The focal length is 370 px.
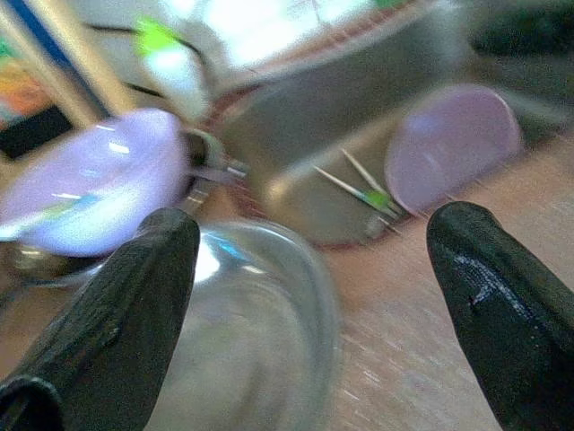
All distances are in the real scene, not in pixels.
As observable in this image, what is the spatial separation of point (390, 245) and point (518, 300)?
0.14 m

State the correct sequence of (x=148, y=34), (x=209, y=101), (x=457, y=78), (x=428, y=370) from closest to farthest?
(x=428, y=370) → (x=148, y=34) → (x=209, y=101) → (x=457, y=78)

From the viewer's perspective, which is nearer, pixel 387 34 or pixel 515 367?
pixel 515 367

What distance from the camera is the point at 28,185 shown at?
28.5 centimetres

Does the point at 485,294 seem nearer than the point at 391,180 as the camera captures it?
Yes

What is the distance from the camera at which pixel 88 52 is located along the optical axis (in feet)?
1.10

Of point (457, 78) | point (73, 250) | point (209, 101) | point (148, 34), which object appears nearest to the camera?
point (73, 250)

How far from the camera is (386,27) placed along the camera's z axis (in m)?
0.47

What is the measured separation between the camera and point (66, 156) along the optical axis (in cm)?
31.2

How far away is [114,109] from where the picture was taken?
0.35 m

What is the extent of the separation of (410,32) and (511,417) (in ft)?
1.72

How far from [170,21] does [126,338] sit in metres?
0.50

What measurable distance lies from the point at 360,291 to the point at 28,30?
1.075 feet

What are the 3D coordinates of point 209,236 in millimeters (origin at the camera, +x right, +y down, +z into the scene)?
(-44, 12, 202)

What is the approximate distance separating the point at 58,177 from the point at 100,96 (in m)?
0.09

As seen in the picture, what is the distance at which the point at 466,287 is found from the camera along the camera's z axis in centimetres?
8.0

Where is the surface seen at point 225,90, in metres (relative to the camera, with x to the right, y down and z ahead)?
(-0.081, -0.163, 0.467)

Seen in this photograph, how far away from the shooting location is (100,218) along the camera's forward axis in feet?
0.72

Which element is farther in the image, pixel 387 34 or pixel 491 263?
pixel 387 34

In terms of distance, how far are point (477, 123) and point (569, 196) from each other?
26.6 centimetres

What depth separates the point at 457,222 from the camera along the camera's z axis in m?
0.09

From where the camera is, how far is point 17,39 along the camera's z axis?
291 mm

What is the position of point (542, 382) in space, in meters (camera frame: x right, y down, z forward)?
(0.042, 0.028, 0.060)
